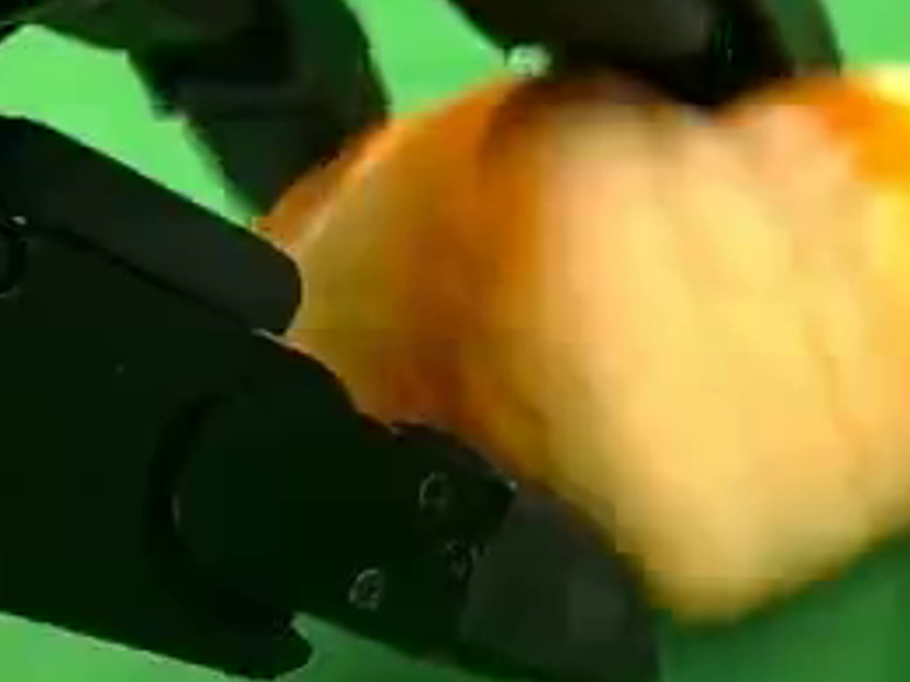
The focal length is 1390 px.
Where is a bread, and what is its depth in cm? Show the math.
Position in the image: (736, 327)
Endpoints: (694, 109), (712, 620)
Size in the image = sqrt((712 - 694)**2 + (620 - 109)**2) = 511 px
Actual size ~ 5.1 cm
Distance = focal length * actual size / size in the image = 1390 * 5.1 / 511 = 13.9 cm
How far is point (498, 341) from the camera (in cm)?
13.2
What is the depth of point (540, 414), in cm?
13.2
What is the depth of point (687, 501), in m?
0.131
